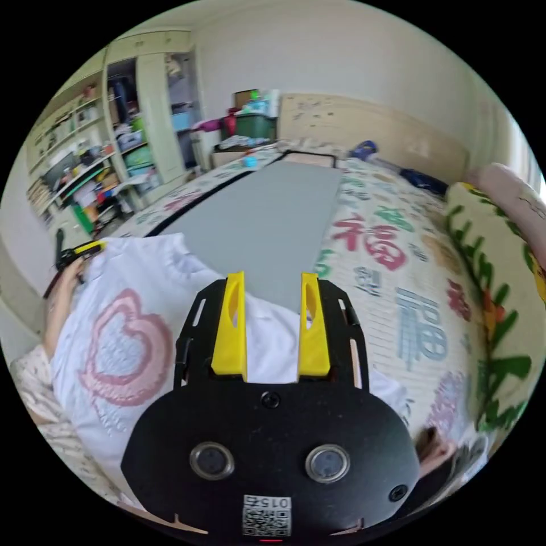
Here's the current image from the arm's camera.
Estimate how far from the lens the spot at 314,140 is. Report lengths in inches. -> approx. 58.7 in
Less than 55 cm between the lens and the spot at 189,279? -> yes
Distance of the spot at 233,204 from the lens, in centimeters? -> approx. 63.4 cm
